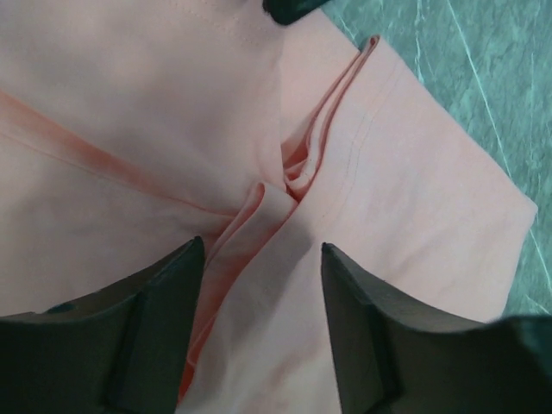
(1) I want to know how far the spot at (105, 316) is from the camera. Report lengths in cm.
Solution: 6.8 cm.
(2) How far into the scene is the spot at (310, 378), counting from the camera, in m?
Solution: 0.181 m.
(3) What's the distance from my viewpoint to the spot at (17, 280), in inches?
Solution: 5.1 in.
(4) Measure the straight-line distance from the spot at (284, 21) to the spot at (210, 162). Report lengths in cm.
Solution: 7.0 cm.
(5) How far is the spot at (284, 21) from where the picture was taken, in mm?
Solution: 113 mm.
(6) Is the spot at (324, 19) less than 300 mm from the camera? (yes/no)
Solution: Yes.
